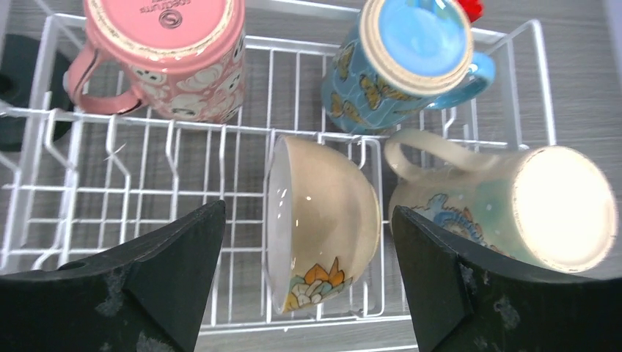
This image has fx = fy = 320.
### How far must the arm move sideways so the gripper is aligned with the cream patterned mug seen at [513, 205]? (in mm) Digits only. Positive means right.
115

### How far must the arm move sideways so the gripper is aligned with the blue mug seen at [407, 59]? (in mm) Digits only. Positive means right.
63

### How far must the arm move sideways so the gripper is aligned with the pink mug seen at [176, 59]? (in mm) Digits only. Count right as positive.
-71

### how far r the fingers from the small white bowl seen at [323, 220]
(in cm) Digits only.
1.9

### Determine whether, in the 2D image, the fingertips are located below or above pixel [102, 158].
below

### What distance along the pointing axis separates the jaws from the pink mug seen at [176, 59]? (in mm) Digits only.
76

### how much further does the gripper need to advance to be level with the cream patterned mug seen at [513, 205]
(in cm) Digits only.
1.8

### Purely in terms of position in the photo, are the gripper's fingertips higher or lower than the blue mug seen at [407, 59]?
lower

